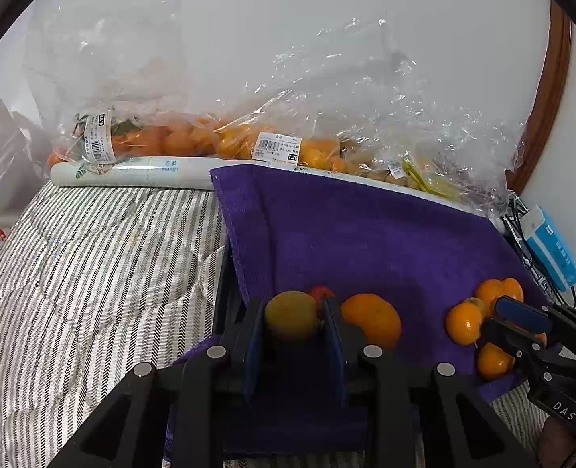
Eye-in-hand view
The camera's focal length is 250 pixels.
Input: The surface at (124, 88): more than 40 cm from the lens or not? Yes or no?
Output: no
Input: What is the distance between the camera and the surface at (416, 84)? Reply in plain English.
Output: Seen from the camera, the surface at (416, 84) lies at a depth of 31.1 cm.
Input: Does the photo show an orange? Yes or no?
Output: yes
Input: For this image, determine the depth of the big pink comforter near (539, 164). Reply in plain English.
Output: I can't spot any big pink comforter.
